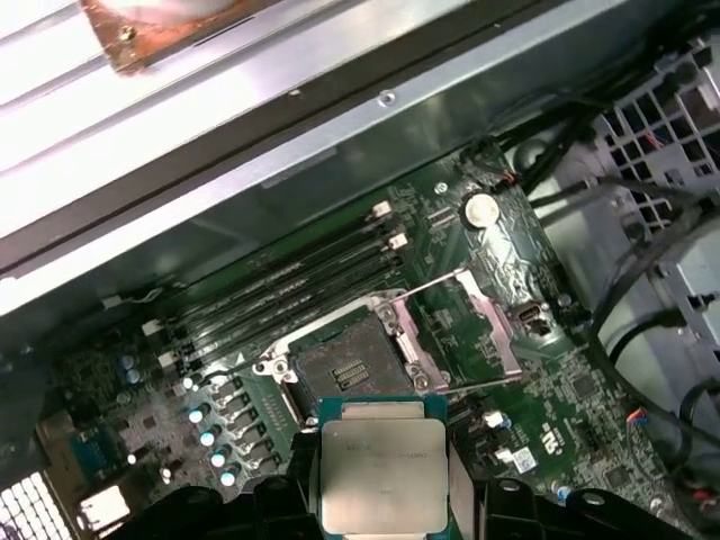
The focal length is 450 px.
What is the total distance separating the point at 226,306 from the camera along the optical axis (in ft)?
0.872

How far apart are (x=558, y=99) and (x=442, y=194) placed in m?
0.096

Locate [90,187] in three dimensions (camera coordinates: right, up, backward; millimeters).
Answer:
(-174, 57, -288)

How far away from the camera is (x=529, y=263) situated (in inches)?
10.65

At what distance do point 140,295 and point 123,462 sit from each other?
4.22 inches

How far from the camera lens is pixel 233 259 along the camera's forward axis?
266 millimetres

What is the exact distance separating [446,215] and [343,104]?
0.161 m

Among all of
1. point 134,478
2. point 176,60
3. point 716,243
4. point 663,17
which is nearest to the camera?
point 716,243

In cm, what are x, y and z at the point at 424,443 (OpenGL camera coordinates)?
(2.3, -5.7, -15.0)

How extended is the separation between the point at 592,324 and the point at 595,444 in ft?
0.252

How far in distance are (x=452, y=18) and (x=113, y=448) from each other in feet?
0.931

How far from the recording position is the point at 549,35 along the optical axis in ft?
0.396

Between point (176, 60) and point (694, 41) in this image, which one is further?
point (176, 60)

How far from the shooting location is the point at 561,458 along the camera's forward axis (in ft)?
0.879

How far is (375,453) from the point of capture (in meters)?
0.150

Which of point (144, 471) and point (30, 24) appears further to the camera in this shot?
point (30, 24)

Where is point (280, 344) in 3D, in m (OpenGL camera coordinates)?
(-0.046, -0.042, -0.267)

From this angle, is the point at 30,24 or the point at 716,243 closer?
the point at 716,243

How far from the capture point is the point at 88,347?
26.7 centimetres

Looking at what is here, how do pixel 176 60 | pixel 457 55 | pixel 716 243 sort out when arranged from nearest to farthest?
pixel 457 55 → pixel 716 243 → pixel 176 60

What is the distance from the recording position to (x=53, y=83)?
29.0 cm

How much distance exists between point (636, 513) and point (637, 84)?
0.222 meters

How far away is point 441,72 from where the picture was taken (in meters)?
0.120
